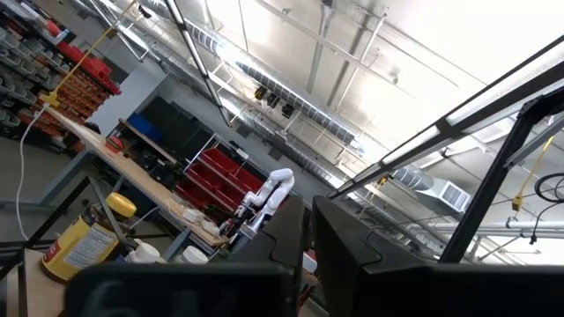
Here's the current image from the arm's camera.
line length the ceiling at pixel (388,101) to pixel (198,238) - 2.55 m
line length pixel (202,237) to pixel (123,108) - 3.54 m
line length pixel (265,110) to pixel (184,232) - 2.87 m
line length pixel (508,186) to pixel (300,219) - 3.52 m
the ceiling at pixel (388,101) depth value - 3.35 m
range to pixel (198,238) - 2.52 m
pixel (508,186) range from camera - 2.80 m
